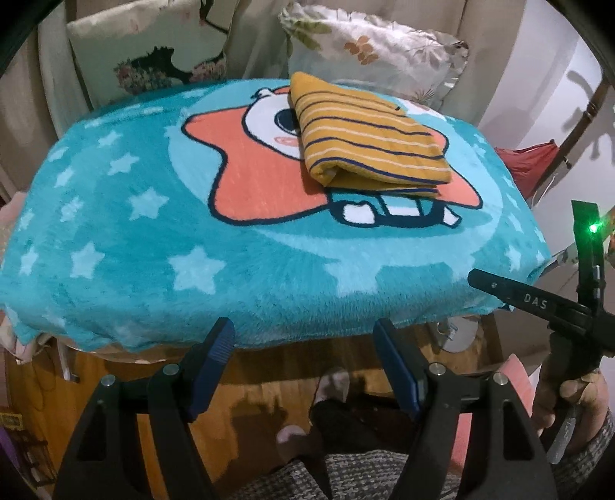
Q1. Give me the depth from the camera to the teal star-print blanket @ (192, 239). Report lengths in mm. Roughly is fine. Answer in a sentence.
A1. From where the picture was taken, the teal star-print blanket @ (192, 239) is about 222 mm away.

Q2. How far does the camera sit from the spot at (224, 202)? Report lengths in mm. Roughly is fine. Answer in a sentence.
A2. The depth of the spot at (224, 202) is 248 mm.

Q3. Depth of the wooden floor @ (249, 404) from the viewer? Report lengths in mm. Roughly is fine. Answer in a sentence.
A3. Relative to the camera, the wooden floor @ (249, 404) sits at a depth of 761 mm.

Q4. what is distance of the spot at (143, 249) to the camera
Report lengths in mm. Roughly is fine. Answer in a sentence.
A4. The spot at (143, 249) sits 207 mm from the camera.

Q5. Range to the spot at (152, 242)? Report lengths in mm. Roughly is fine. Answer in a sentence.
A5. The spot at (152, 242) is at a depth of 212 mm.

